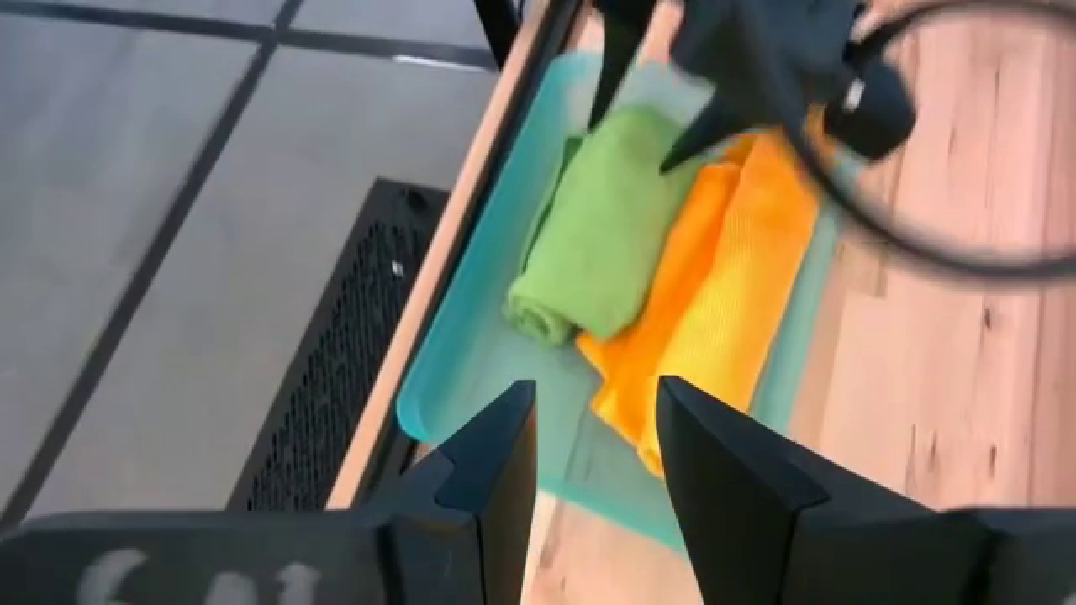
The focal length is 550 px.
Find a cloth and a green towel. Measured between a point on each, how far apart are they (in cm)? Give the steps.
Cloth: at (700, 336), depth ≈ 29.2 cm
Green towel: at (611, 207), depth ≈ 33.3 cm
Gap across the image ≈ 8.8 cm
Depth gap = 33.3 - 29.2 = 4.1 cm
Total distance = √(gap across the image² + depth gap²) = √(8.8² + 4.1²) = 9.7 cm
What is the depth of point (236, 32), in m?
1.824
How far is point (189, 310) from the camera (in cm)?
148.6
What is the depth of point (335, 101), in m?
1.621
